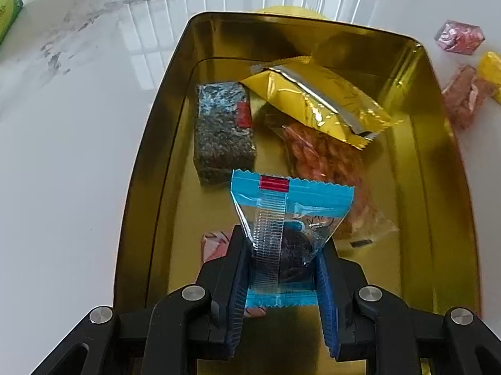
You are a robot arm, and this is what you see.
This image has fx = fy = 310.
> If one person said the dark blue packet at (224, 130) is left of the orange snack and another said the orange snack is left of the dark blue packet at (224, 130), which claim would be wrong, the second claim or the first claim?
the second claim
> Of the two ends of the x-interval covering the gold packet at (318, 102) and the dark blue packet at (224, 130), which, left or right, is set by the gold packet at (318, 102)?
right
